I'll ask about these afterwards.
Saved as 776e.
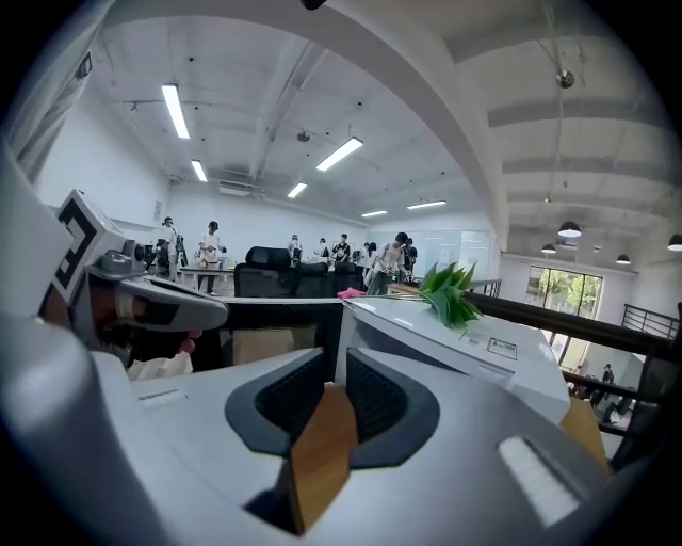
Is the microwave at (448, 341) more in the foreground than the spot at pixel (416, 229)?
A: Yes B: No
A
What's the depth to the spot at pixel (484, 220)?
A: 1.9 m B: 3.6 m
B
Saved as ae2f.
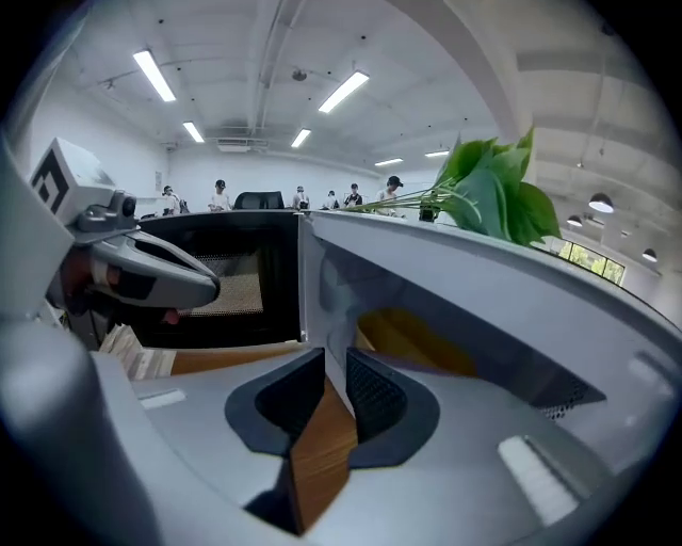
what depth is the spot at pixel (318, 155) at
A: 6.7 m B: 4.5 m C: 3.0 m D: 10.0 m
B
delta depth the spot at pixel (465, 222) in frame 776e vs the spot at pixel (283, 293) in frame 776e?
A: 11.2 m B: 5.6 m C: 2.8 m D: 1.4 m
C
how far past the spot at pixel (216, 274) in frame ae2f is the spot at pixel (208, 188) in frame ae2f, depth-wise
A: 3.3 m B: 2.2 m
A
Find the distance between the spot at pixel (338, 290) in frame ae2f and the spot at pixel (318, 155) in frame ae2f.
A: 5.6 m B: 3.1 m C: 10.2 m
A
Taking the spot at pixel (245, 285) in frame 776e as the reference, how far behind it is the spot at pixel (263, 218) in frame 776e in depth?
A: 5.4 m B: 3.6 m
B
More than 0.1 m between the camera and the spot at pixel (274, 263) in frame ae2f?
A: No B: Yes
B
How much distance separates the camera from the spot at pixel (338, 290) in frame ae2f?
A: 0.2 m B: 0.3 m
B
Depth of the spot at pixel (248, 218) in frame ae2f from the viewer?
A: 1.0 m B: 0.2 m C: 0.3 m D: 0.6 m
B
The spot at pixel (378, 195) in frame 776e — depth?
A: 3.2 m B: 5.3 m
B
